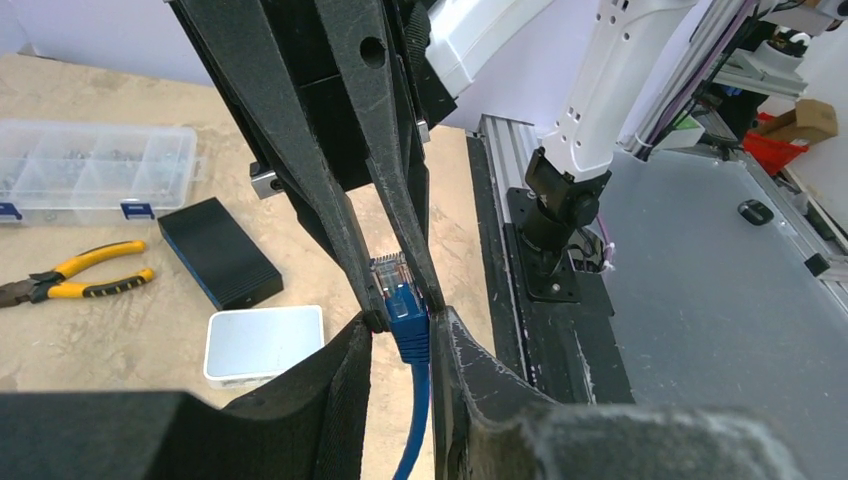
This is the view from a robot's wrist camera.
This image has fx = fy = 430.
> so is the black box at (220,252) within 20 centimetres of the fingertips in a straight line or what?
No.
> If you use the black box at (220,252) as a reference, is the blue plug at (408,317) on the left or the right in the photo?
Right.
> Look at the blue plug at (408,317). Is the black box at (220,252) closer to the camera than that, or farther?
Farther.
